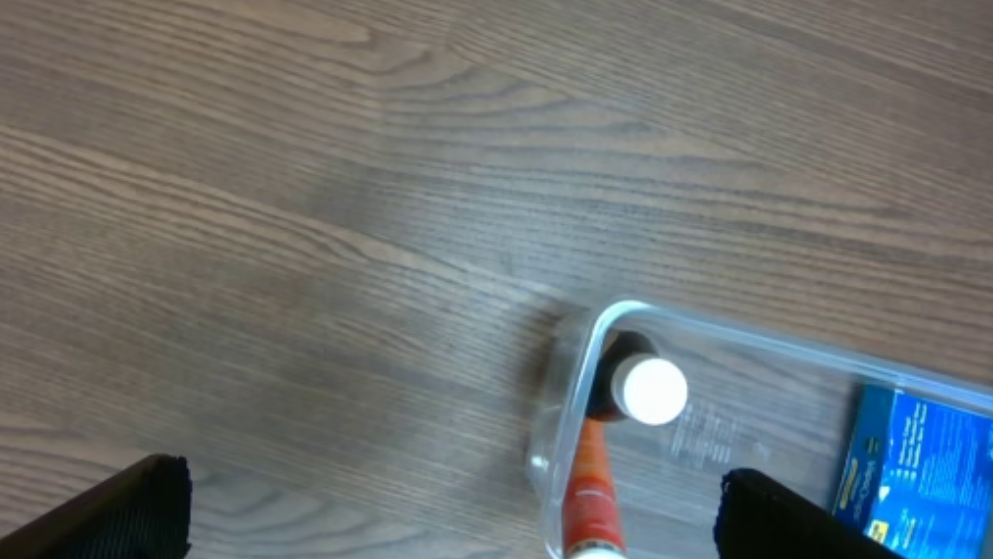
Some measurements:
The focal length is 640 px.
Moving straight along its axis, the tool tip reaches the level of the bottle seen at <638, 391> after 6 inches.
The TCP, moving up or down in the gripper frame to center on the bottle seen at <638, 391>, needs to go 4 inches down.
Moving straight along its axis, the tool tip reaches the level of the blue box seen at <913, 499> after 8 inches.
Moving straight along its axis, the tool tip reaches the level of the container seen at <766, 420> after 10 inches.
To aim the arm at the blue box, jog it 11 inches right and 9 inches down.
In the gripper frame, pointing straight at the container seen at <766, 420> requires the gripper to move down.
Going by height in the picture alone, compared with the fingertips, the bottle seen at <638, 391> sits higher.
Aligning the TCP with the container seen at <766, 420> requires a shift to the right.
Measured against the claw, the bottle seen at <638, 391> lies right.
